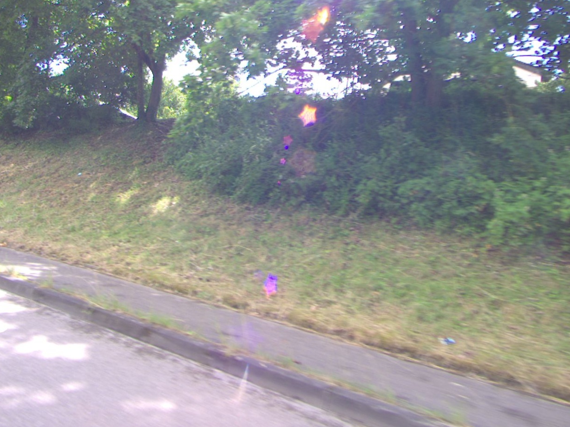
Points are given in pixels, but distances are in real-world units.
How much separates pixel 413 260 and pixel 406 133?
2922 mm

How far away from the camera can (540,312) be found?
18.9 ft

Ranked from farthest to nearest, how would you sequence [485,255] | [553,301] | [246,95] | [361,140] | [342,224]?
[361,140], [342,224], [246,95], [485,255], [553,301]

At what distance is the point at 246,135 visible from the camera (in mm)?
12779

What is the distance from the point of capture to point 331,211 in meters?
8.95

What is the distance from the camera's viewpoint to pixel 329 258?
737cm

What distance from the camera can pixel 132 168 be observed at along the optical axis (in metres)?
13.4

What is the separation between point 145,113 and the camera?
1672cm

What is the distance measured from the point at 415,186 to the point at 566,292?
2.70 meters

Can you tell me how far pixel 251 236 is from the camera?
27.8 feet

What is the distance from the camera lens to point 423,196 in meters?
8.24

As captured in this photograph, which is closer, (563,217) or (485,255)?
(563,217)

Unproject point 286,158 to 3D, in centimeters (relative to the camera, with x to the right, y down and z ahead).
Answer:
(4, -123, 1055)

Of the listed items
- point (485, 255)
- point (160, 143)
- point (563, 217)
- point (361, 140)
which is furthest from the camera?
point (160, 143)

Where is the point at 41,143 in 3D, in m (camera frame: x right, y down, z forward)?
(-9.50, -2.65, 17.56)

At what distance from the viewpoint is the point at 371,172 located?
9.07m

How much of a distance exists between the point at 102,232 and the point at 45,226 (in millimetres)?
1574

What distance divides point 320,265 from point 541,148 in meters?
4.22

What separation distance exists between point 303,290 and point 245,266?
1321 millimetres

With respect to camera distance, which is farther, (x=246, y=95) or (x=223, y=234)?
(x=223, y=234)

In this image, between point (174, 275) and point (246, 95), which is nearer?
point (174, 275)

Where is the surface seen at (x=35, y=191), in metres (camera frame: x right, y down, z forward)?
(-6.98, -0.59, 12.59)

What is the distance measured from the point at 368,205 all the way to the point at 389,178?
64 cm
